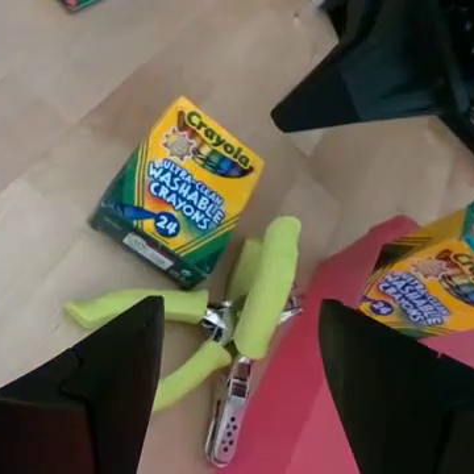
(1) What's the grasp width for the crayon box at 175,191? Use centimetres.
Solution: Around 7.5 centimetres
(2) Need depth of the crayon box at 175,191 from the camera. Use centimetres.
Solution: Around 25.1 centimetres
